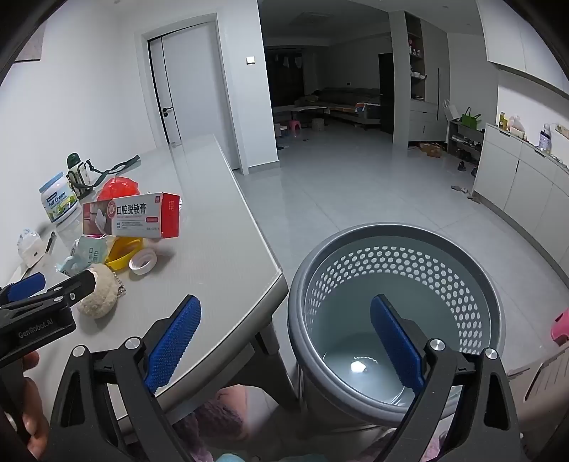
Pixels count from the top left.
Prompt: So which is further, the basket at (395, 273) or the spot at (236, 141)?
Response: spot at (236, 141)

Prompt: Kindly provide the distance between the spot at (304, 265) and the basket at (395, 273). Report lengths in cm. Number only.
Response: 18.1

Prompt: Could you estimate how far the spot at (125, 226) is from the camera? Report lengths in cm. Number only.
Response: 22.6

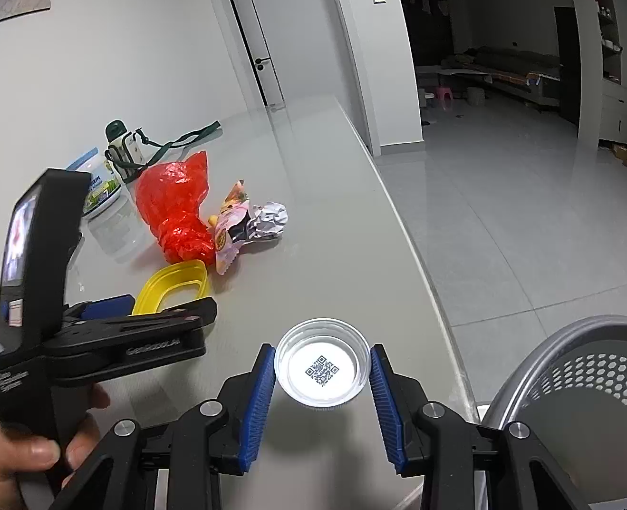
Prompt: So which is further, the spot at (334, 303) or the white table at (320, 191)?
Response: white table at (320, 191)

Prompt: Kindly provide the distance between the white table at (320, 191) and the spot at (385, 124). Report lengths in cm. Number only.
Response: 213.4

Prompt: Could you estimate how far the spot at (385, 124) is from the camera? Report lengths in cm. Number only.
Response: 213.5

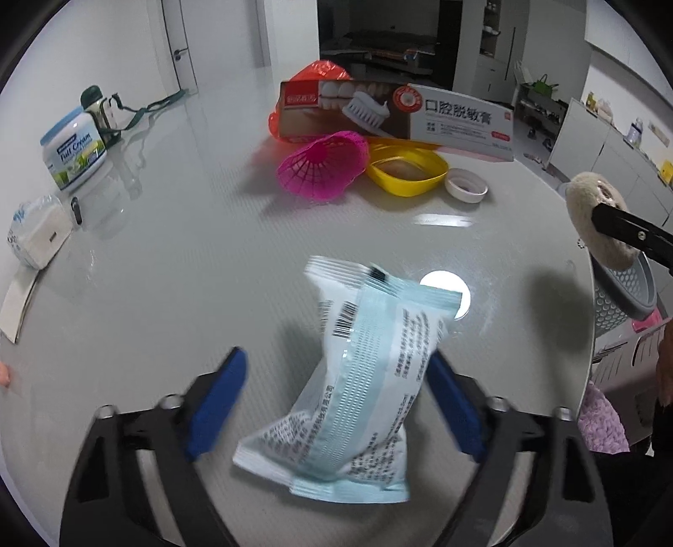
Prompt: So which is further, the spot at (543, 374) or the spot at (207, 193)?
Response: spot at (207, 193)

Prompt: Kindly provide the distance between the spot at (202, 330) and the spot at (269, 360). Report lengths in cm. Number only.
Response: 4.8

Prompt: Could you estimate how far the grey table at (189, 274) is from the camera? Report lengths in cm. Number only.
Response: 16.3

